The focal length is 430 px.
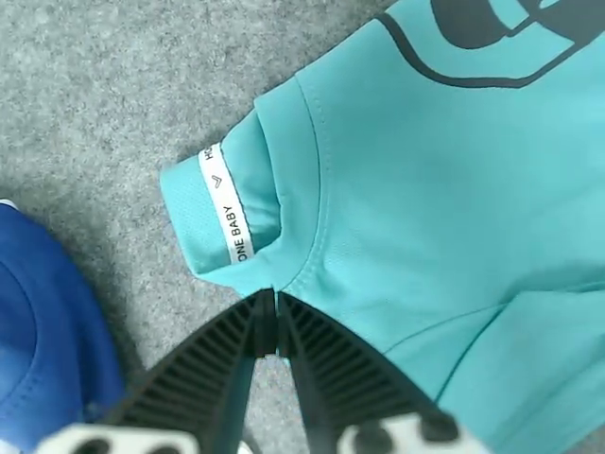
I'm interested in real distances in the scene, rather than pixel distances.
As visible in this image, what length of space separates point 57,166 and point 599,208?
245 mm

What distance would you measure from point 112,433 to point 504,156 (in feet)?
0.574

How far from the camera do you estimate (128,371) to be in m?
0.213

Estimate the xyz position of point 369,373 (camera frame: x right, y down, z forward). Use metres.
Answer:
(0.015, 0.031, 0.092)

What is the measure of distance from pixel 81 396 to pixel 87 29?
161 millimetres

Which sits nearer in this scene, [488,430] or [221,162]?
[221,162]

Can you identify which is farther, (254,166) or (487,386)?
(487,386)

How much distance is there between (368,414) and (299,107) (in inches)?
5.10

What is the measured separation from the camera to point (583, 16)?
0.570 ft

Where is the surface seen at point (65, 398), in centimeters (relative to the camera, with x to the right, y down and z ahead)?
(-8.9, 6.4, 16.2)

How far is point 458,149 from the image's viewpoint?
185mm

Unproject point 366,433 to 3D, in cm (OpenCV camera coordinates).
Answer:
(1.1, 3.6, 7.5)

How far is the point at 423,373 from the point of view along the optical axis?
0.650 feet

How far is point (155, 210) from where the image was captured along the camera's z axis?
0.662 feet

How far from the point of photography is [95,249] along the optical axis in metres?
0.207

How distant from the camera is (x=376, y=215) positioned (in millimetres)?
185

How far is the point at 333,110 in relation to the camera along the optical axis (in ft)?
0.588

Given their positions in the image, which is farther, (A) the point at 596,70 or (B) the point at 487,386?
(B) the point at 487,386

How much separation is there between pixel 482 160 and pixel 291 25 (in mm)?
101

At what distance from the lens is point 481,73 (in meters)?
0.180
